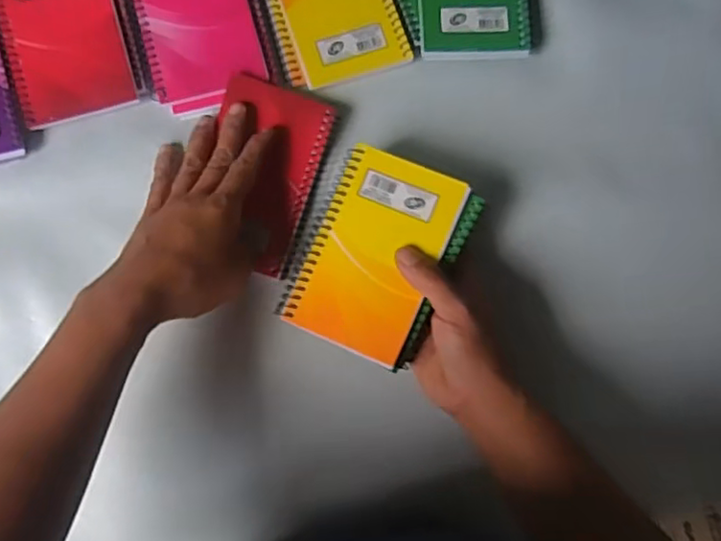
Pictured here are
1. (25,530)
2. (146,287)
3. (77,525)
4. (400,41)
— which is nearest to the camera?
(25,530)

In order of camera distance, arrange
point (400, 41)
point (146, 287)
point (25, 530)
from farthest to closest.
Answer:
point (400, 41) > point (146, 287) > point (25, 530)

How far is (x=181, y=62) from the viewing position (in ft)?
1.494

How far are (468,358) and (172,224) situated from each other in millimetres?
200

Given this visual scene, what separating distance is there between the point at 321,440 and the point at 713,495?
0.301m

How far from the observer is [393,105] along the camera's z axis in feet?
1.539

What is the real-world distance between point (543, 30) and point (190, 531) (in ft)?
1.450

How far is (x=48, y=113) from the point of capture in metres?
0.445

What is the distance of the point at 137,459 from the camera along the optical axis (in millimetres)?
427

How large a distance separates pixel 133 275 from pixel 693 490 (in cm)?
42.5

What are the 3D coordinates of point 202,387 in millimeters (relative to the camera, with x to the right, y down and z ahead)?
(-110, 81, 441)

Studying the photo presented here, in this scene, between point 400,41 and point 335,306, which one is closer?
point 335,306

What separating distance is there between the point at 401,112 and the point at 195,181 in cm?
16.0

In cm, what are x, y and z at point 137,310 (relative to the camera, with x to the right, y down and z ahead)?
(-12.7, 2.2, 35.8)

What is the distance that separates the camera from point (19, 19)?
0.447m

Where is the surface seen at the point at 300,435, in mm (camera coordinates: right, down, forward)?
(-42, 114, 445)

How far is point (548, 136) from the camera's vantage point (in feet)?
1.551

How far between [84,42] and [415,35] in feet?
0.798

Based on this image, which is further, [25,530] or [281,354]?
[281,354]

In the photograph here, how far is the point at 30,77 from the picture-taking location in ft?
1.455

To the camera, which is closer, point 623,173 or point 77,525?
point 77,525

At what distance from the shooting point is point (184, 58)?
0.456 m

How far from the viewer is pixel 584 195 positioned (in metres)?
0.482
